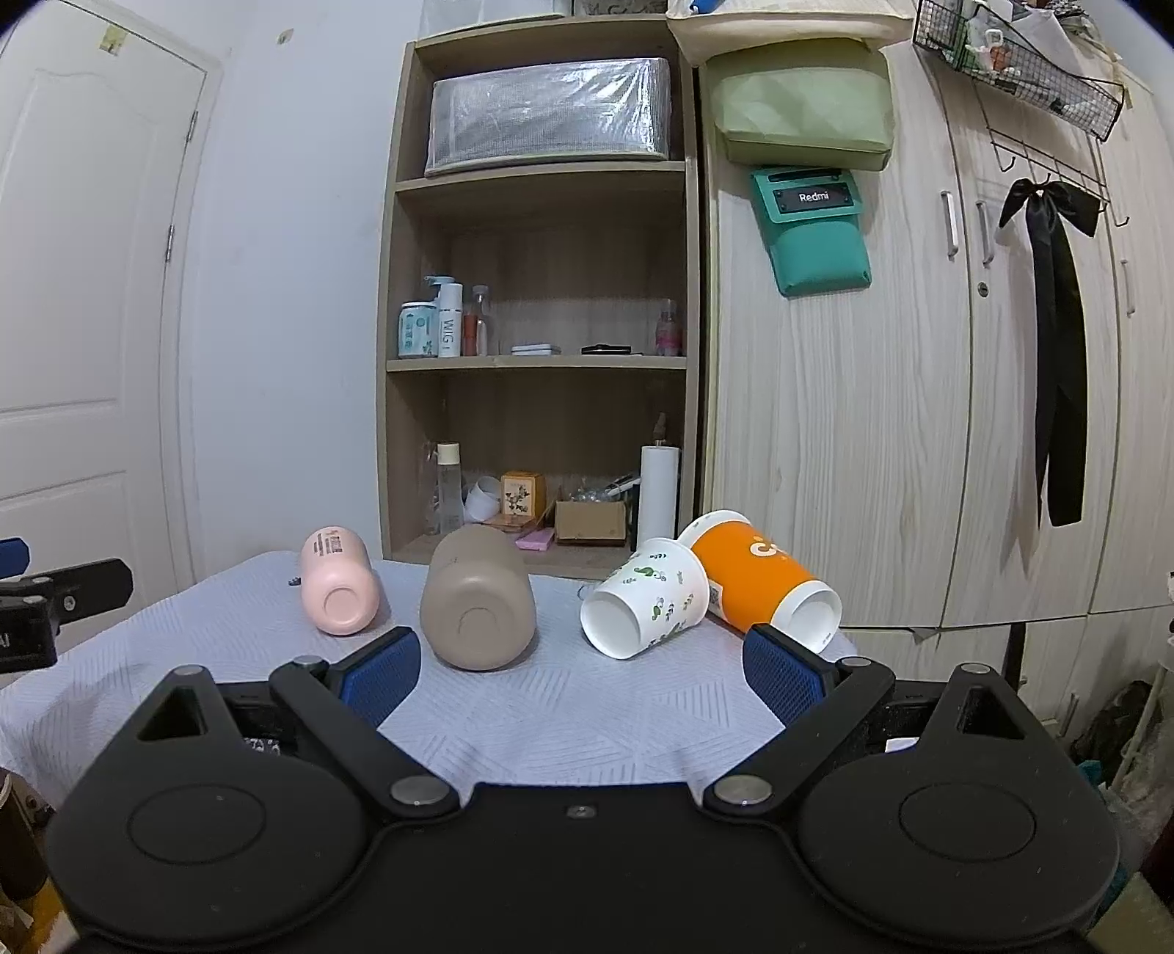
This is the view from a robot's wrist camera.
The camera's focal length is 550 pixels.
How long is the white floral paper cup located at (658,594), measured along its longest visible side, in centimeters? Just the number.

10

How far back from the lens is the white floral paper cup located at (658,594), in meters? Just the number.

0.37

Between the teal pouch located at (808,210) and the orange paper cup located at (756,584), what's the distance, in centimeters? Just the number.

50

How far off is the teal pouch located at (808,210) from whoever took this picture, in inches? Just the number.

23

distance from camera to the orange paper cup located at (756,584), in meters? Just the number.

0.38

